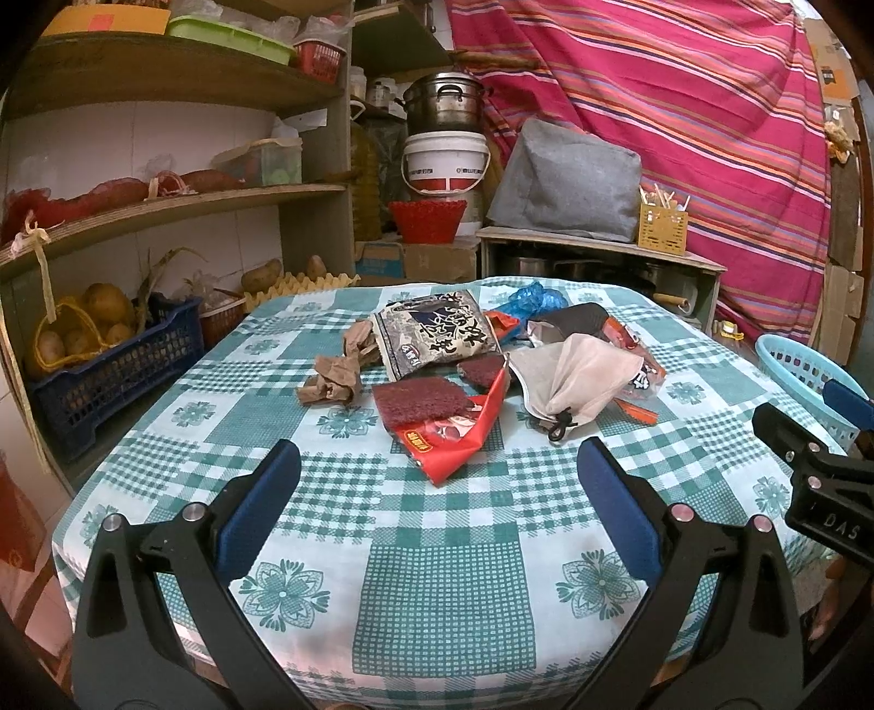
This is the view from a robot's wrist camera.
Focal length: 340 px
* **the red snack wrapper at <464, 431>/the black-and-white printed packet at <437, 333> closer to camera:** The red snack wrapper
* **the white drawstring pouch at <573, 382>/the blue plastic bag at <532, 297> farther from lens:** The blue plastic bag
* **the green checked cloth at <437, 590> distance from lens:** 13.0 cm
* **the black-and-white printed packet at <437, 333> width (real):** 11.2 cm
